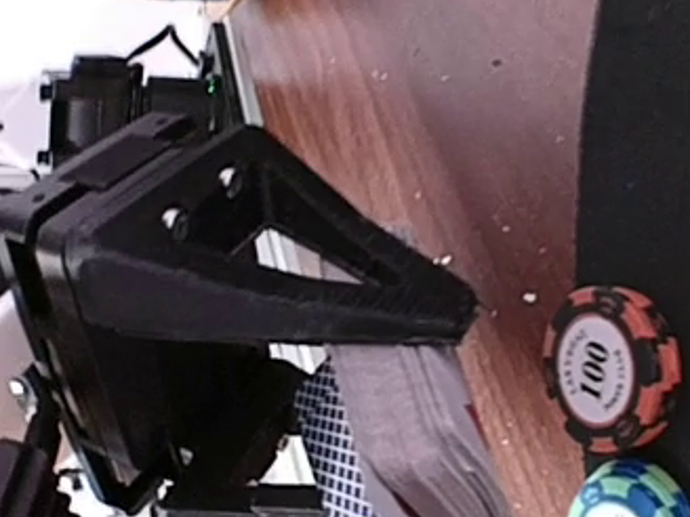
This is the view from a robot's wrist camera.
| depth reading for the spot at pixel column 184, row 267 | 138 millimeters |
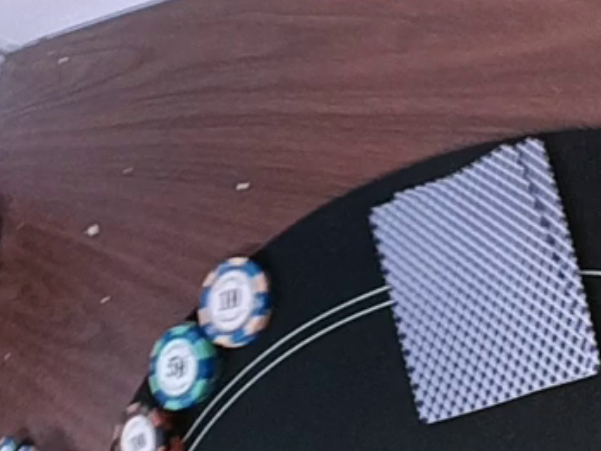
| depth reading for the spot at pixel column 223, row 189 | 301 millimeters |
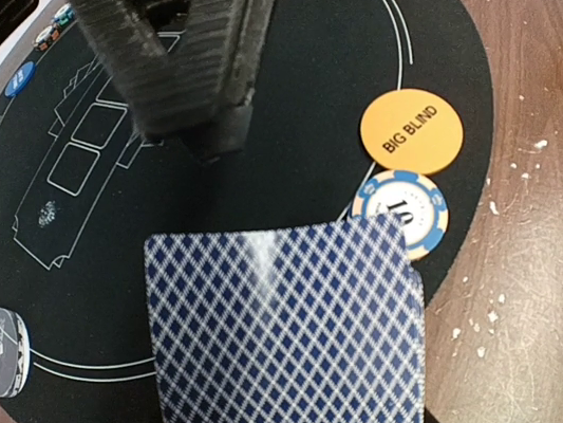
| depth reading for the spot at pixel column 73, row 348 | 164 millimeters |
